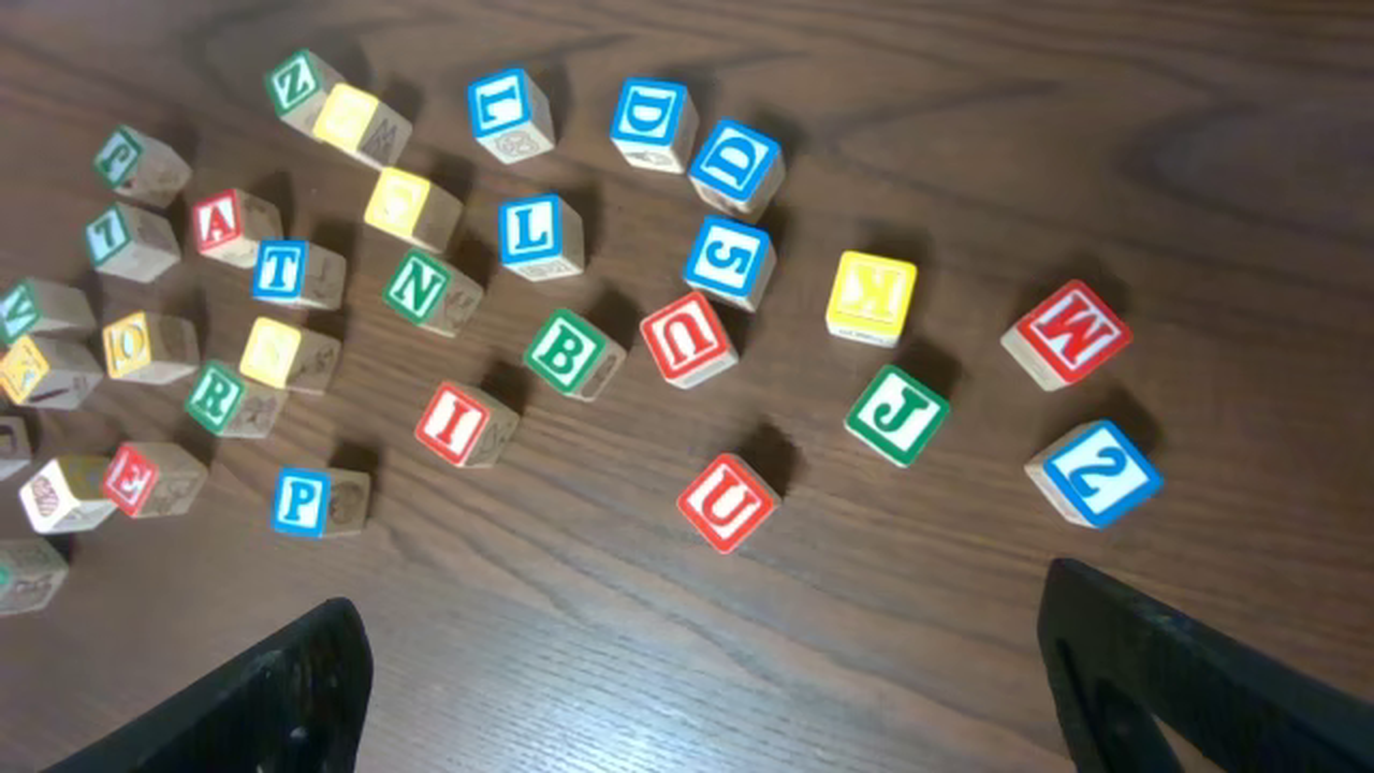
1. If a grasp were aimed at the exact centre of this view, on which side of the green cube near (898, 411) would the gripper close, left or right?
left
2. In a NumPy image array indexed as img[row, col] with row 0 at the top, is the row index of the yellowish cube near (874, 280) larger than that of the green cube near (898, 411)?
no
